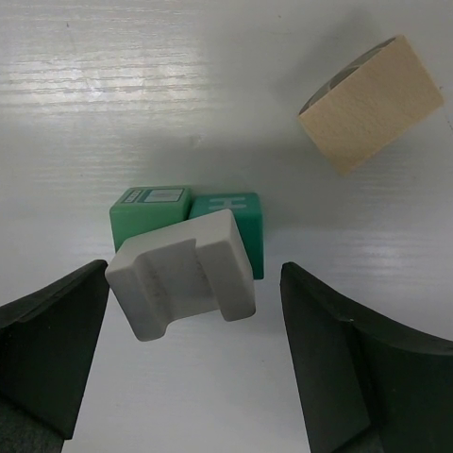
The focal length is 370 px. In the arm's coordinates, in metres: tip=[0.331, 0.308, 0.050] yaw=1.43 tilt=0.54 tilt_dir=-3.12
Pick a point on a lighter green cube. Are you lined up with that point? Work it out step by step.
Lighter green cube: pixel (145, 209)
Where the gripper would land: (193, 271)
Offset right in the image: about -0.019 m
Offset up in the image: about 0.024 m
Image right, in the arm's axes = (cos(yaw), sin(yaw)) = (cos(1.43), sin(1.43)) = (0.140, 0.990)
Image up, in the arm's axes = (-sin(yaw), cos(yaw)) = (-0.990, 0.140)
Move = offset right * image right + offset up * image up = -0.019 * (0.140, 0.990) + 0.024 * (-0.990, 0.140) = (-0.026, -0.015) m
New position = tip + move = (0.331, 0.308) + (-0.026, -0.015) = (0.305, 0.293) m
Distance to move = sqrt((-0.026)^2 + (-0.015)^2) = 0.030 m
Lined up (within 0.02 m)? 0.030 >= 0.02, so no
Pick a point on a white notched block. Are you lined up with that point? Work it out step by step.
White notched block: pixel (183, 269)
Where the gripper would land: (193, 271)
Offset right in the image: about -0.001 m
Offset up in the image: about 0.011 m
Image right, in the arm's axes = (cos(yaw), sin(yaw)) = (cos(1.43), sin(1.43)) = (0.140, 0.990)
Image up, in the arm's axes = (-sin(yaw), cos(yaw)) = (-0.990, 0.140)
Move = offset right * image right + offset up * image up = -0.001 * (0.140, 0.990) + 0.011 * (-0.990, 0.140) = (-0.011, 0.001) m
New position = tip + move = (0.331, 0.308) + (-0.011, 0.001) = (0.320, 0.309) m
Distance to move = sqrt((-0.011)^2 + 0.001^2) = 0.011 m
Lined up (within 0.02 m)? 0.011 < 0.02, so yes
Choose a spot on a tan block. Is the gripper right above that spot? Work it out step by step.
Tan block: pixel (384, 92)
Where the gripper would land: (193, 271)
Offset right in the image: about 0.067 m
Offset up in the image: about 0.068 m
Image right, in the arm's axes = (cos(yaw), sin(yaw)) = (cos(1.43), sin(1.43)) = (0.140, 0.990)
Image up, in the arm's axes = (-sin(yaw), cos(yaw)) = (-0.990, 0.140)
Move = offset right * image right + offset up * image up = 0.067 * (0.140, 0.990) + 0.068 * (-0.990, 0.140) = (-0.058, 0.076) m
New position = tip + move = (0.331, 0.308) + (-0.058, 0.076) = (0.273, 0.384) m
Distance to move = sqrt((-0.058)^2 + 0.076^2) = 0.096 m
Lined up (within 0.02 m)? 0.096 >= 0.02, so no
